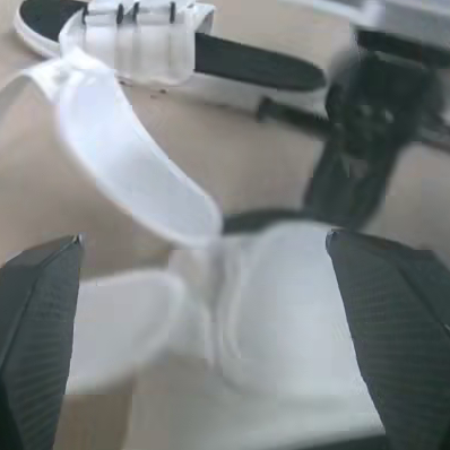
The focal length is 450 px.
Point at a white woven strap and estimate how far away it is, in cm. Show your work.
Location: (139, 33)
Edge pixels: (88, 5), (194, 49)
Size in the image = √((194 - 88)² + (49 - 5)²) = 115 px
Physical size ≈ 8.7 cm
Depth = focal length × physical size / size in the image = 450 × 8.7 / 115 = 34.0 cm
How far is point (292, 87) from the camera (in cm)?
34.1
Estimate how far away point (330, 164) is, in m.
0.214
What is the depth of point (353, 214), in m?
0.214
